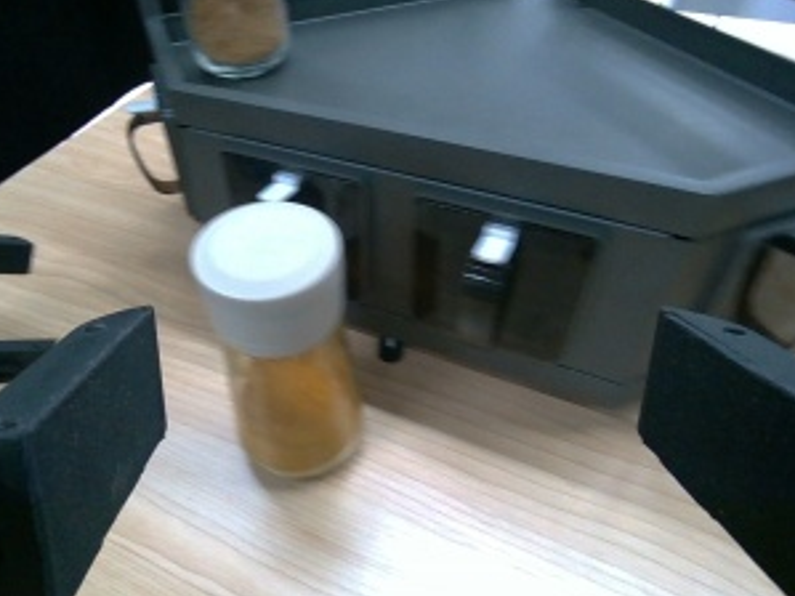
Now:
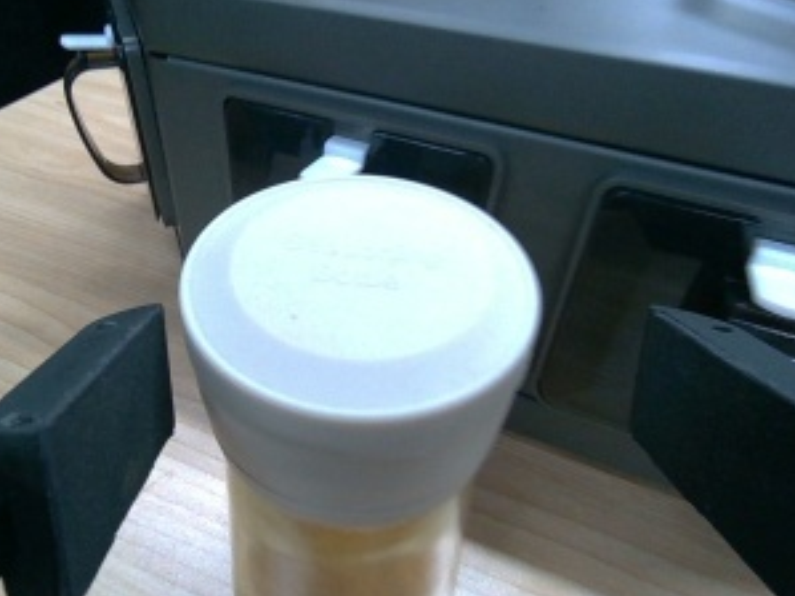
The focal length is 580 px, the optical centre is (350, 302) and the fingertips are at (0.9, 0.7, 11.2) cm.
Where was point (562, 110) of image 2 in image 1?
[388, 158]
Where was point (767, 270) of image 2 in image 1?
[490, 240]
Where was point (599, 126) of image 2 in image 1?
[413, 166]
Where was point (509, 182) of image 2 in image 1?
[371, 194]
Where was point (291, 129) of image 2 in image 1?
[258, 167]
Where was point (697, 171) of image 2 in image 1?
[456, 189]
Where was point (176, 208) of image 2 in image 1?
[199, 212]
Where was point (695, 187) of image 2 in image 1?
[457, 197]
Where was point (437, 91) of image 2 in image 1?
[329, 148]
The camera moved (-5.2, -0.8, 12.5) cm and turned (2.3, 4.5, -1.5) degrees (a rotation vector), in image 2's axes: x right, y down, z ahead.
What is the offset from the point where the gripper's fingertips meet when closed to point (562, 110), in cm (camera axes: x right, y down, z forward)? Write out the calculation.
Same point in image 1: (388, 158)
Lens distortion: small
Corrected for the turn = (388, 158) rotated by (-2.3, -4.5, 1.5) degrees = (346, 183)
Parallax in x = 346 - 562 = -216 px
Pixels from centre = 346 - 350 = -4 px
Depth = (focal length × move right - pixels from centre × move ahead) / parallax = (580 × (-5.2) - (-4) × 12.5) / (-216) = (-3016 - (-50)) / (-216) = -2966 / (-216) = 13.7 cm
Right of the camera = (x - centre x) × depth / focal length = (562 - 350) × 13.7 / 580 = 5.0 cm
Down from the camera = (y - centre y) × depth / focal length = (110 - 302) × 13.7 / 580 = -4.5 cm
Offset = (right, down, depth) - fingertips = (5.0, -4.5, 13.7) - (0.9, 0.7, 11.2) = (4.1, -5.2, 2.5) cm
Would closing now pinch that exact spot? no
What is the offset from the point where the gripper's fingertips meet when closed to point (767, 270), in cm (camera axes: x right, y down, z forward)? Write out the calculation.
Same point in image 1: (490, 240)
Lens distortion: small
Corrected for the turn = (490, 240) rotated by (-2.3, -4.5, 1.5) degrees = (443, 267)
Parallax in x = 443 - 767 = -324 px
Pixels from centre = 443 - 350 = 93 px
Depth = (focal length × move right - pixels from centre × move ahead) / parallax = (580 × (-5.2) - 93 × 12.5) / (-324) = (-3016 - 1162.5) / (-324) = -4178.5 / (-324) = 12.9 cm
Right of the camera = (x - centre x) × depth / focal length = (767 - 350) × 12.9 / 580 = 9.3 cm
Down from the camera = (y - centre y) × depth / focal length = (270 - 302) × 12.9 / 580 = -0.7 cm
Offset = (right, down, depth) - fingertips = (9.3, -0.7, 12.9) - (0.9, 0.7, 11.2) = (8.4, -1.4, 1.7) cm
Would closing now pinch that exact spot? no
